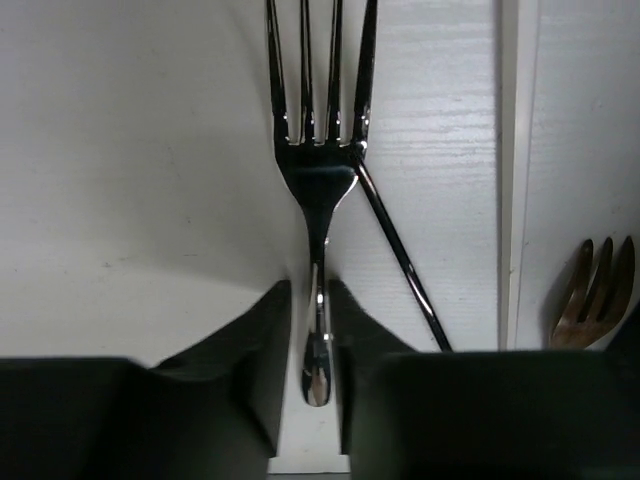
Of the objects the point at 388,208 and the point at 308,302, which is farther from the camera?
the point at 308,302

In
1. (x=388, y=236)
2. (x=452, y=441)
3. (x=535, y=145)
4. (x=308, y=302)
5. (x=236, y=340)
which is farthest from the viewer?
(x=308, y=302)

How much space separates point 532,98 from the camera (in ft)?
0.332

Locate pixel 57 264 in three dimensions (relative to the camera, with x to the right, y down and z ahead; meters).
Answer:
(-0.098, 0.007, 0.143)

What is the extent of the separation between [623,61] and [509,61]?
0.092ft

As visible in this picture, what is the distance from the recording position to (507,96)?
101 mm

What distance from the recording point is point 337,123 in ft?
0.340

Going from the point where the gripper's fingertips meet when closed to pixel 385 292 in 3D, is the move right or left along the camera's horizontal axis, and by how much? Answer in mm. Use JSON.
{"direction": "right", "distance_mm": 30}

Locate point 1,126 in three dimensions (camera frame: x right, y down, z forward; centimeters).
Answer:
(-8.9, -3.3, 10.8)

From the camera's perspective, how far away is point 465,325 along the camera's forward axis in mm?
165

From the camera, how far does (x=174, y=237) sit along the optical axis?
0.440 feet

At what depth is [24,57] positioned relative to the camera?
96mm

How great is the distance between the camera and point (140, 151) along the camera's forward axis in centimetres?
11.2

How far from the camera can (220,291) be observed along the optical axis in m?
0.152

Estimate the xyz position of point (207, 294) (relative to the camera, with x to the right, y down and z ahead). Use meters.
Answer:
(-0.045, 0.019, 0.154)

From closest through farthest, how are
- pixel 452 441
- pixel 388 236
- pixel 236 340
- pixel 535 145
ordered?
1. pixel 452 441
2. pixel 236 340
3. pixel 535 145
4. pixel 388 236

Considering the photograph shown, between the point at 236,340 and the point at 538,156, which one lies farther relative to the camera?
the point at 538,156

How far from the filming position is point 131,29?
3.60 inches

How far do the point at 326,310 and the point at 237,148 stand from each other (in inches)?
2.75

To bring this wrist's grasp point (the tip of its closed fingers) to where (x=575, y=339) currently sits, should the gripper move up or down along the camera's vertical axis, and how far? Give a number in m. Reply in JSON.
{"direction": "down", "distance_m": 0.022}

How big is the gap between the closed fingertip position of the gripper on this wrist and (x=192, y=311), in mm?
50

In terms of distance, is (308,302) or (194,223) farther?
(308,302)

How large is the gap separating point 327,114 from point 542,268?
0.099m

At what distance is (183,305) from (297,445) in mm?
145

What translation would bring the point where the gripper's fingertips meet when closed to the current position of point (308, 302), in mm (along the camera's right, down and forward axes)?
(0, 6, 6)

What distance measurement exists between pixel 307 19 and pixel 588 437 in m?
0.093
